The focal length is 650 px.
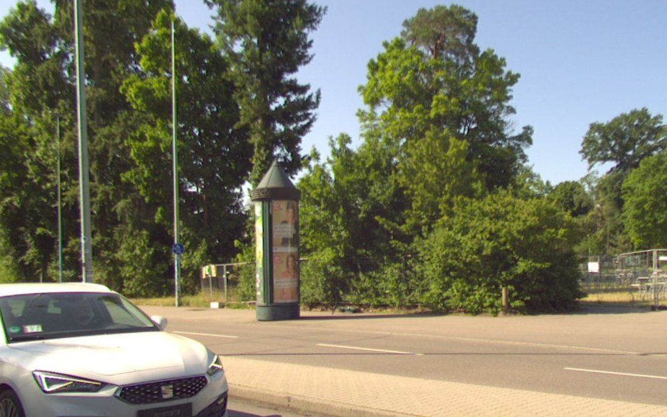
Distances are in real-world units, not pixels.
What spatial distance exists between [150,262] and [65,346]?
39.9 meters

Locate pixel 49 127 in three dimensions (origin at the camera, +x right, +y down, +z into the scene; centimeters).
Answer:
(-1909, -520, 4573)

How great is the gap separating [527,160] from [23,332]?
5001cm

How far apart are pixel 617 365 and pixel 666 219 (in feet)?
220

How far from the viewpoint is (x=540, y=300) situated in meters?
20.8

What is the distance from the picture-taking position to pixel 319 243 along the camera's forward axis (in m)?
28.3

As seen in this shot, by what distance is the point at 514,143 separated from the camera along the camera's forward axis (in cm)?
5065

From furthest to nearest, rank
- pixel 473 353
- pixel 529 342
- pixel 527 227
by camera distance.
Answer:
pixel 527 227
pixel 529 342
pixel 473 353

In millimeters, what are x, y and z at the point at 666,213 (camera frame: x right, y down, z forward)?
(37478, 434, 71519)

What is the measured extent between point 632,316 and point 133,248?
93.9 ft

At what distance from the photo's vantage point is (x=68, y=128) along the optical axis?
45.0 metres

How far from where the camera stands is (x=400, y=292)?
2398 cm

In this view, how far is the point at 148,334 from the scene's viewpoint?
6073 mm

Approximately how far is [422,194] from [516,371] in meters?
13.6

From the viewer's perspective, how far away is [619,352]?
12758mm

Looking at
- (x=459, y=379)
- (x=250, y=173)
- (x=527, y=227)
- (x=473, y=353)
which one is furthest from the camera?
(x=250, y=173)

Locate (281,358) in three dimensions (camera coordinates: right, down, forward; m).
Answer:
(-0.98, 2.79, 12.32)

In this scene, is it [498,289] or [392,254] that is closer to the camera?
[498,289]

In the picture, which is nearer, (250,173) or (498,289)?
(498,289)

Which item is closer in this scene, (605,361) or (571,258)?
(605,361)

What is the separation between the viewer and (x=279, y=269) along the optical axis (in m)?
22.0

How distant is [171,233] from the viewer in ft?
129

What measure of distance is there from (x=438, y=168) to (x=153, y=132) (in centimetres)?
2081
